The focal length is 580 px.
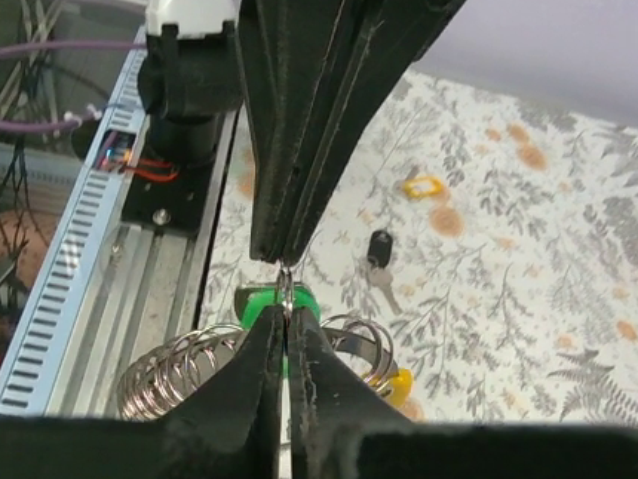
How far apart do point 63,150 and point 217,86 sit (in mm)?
181

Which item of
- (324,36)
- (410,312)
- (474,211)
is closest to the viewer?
(324,36)

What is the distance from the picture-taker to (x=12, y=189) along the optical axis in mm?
498

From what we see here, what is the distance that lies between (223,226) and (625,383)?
1.329ft

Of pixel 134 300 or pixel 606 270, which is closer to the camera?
pixel 134 300

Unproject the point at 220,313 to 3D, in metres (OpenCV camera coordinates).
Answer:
(-0.083, 0.062, 0.482)

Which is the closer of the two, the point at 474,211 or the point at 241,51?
the point at 241,51

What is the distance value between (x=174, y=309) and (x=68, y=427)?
45.5 centimetres

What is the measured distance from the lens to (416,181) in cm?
63.6

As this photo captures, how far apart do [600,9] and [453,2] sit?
0.75m

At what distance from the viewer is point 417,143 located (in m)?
0.68

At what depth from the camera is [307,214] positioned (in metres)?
0.15

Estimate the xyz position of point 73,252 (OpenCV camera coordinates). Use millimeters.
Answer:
(-206, 11, 477)

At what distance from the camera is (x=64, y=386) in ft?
1.36

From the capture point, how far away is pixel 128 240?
0.50m

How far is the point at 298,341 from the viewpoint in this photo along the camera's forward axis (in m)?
0.12

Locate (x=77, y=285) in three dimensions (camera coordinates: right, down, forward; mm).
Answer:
(-196, 37, 461)

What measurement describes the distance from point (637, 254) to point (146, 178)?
1.771ft

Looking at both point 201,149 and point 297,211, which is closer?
point 297,211

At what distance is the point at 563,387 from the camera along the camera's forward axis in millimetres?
533

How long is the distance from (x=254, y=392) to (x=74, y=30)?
2.217 ft

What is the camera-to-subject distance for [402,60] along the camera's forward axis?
0.14 meters

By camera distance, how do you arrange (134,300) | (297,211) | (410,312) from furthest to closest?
(410,312) > (134,300) > (297,211)
